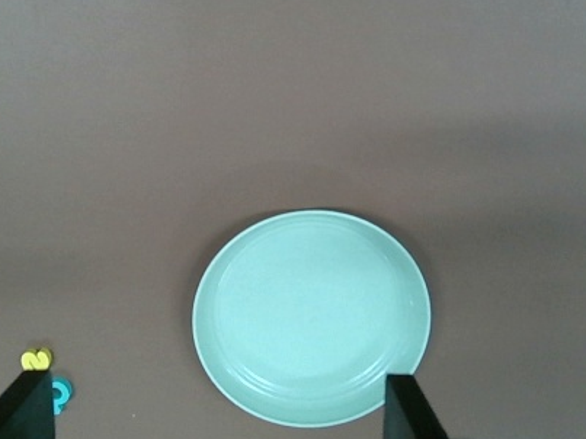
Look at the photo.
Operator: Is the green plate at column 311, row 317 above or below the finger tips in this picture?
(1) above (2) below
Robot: 1
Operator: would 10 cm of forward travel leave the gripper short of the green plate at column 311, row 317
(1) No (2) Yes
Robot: 2
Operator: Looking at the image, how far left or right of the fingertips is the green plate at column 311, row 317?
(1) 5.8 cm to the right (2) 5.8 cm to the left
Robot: 1
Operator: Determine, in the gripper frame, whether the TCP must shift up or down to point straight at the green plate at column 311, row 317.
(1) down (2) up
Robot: 1
